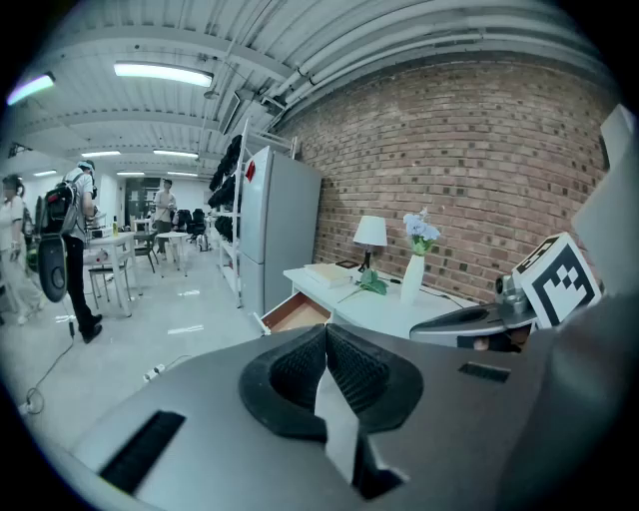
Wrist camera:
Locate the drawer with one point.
x=296, y=313
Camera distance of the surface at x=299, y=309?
about 87.1 cm
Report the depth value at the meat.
I don't see the meat anywhere in the frame.
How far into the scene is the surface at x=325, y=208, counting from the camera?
about 138.4 cm
